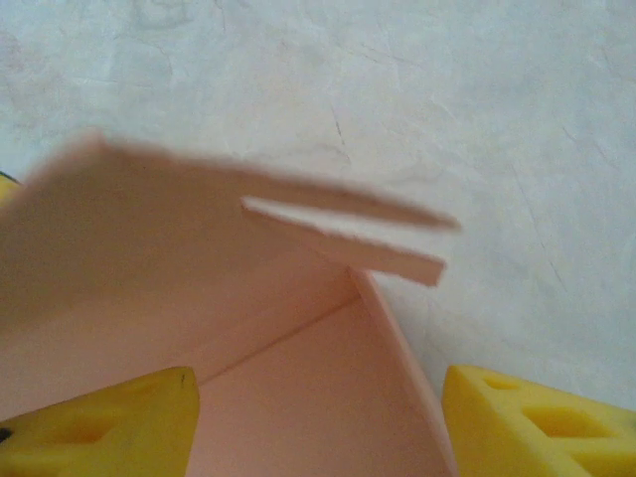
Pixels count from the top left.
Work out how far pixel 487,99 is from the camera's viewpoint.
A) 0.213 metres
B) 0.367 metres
A)

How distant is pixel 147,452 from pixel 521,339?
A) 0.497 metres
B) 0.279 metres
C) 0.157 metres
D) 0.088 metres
C)

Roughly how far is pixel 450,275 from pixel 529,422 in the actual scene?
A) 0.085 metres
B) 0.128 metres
B)

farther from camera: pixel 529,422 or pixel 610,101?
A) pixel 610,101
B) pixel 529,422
A)

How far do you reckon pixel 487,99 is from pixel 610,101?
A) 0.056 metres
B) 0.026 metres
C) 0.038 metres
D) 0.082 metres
A)

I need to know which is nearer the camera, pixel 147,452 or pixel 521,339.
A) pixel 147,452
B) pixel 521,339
A)

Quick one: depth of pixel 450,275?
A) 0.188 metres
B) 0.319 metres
A)

